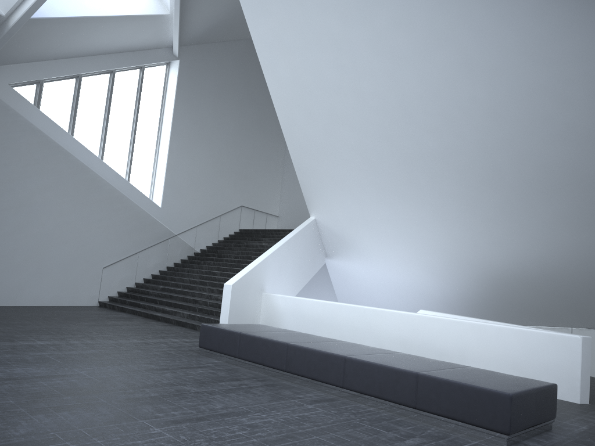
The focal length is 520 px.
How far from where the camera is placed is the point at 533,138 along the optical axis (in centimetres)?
946

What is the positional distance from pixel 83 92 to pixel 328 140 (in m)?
8.72

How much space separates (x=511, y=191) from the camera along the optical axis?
35.2 feet

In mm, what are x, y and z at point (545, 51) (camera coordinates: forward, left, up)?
(8149, -3928, 2715)

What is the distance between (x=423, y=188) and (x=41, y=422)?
9.95 m

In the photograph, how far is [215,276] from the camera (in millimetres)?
17730

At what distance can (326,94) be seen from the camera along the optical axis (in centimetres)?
1271

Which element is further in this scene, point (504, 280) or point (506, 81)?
point (504, 280)

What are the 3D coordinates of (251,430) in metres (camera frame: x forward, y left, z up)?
(5.24, 0.47, -2.11)

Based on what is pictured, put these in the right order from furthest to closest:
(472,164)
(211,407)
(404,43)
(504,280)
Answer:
1. (504,280)
2. (472,164)
3. (404,43)
4. (211,407)

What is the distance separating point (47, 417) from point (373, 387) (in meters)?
3.87

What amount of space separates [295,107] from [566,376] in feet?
29.9

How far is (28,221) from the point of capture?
14906 millimetres

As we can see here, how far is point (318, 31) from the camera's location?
11357 mm

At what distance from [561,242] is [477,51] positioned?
14.8 feet

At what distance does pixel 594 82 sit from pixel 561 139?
1.30 m

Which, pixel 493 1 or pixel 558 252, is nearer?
pixel 493 1

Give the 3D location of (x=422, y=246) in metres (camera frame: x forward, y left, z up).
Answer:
(14.53, -3.53, -0.66)

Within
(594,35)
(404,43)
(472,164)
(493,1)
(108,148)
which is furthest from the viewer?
(108,148)

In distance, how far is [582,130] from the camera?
866cm

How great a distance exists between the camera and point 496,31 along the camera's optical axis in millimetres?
8481

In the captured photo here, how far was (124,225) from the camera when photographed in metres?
18.0
